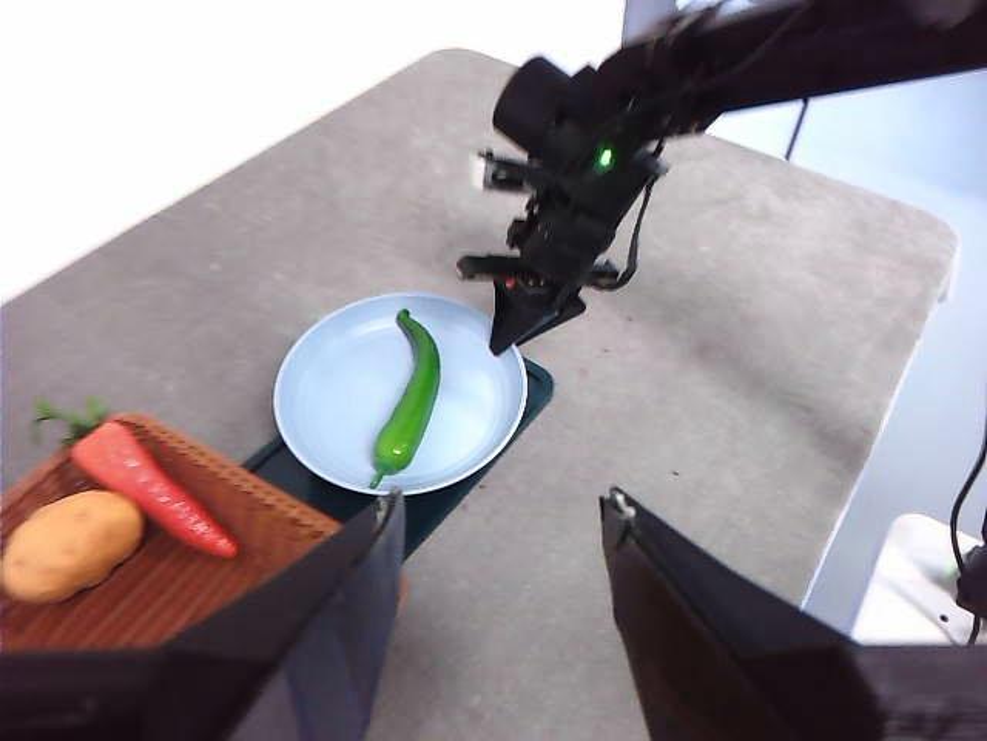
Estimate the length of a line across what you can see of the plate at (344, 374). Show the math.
Real size ≈ 21.3 cm
Edges: (275, 394), (525, 394)
Size in the image = 525 - 275 = 250 px
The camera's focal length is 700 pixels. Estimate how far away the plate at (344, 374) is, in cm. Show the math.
Depth = focal length × real size / size in the image = 700 × 21.3 / 250 = 59.6 cm
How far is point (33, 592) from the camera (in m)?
0.470
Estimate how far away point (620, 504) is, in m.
0.121
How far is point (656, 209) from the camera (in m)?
0.833
